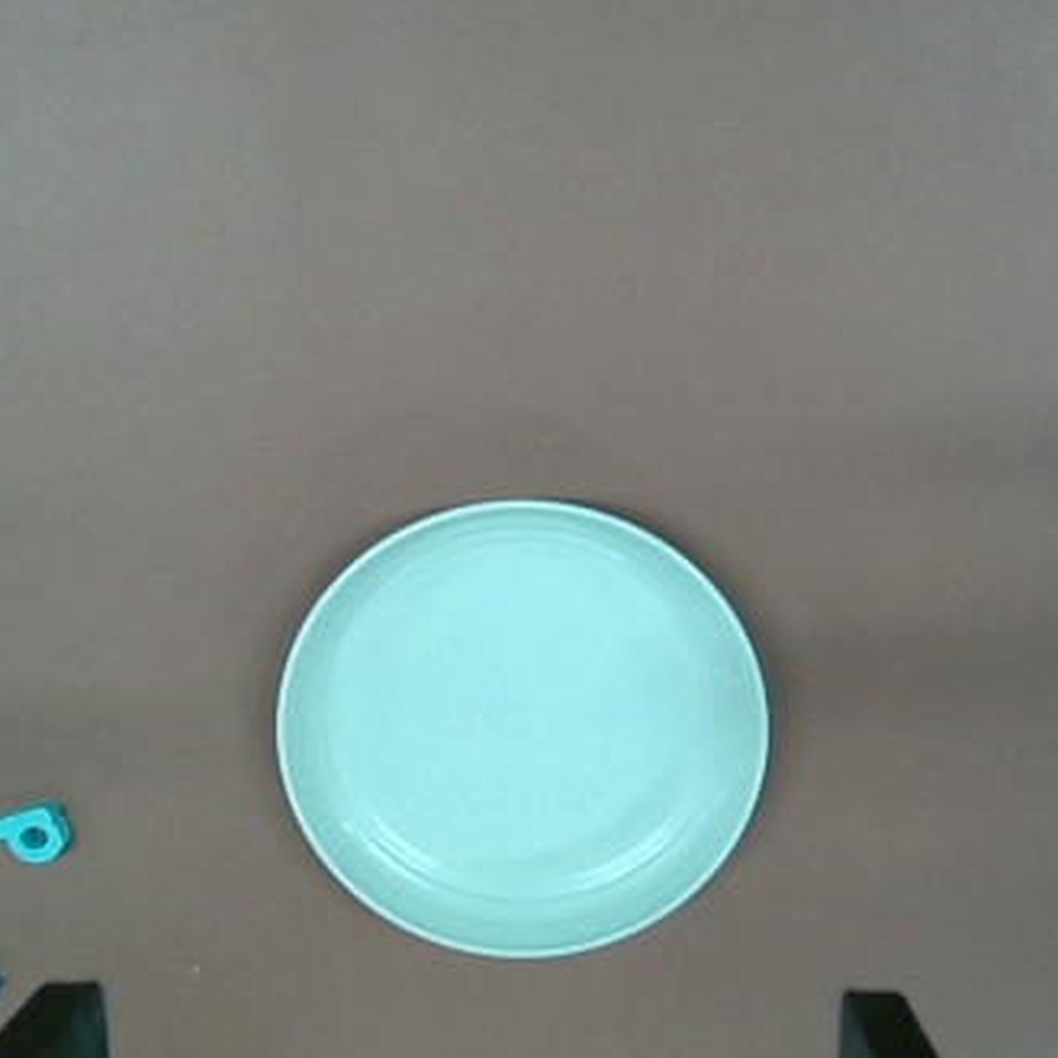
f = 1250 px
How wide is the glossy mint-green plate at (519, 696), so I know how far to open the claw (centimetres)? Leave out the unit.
19.7
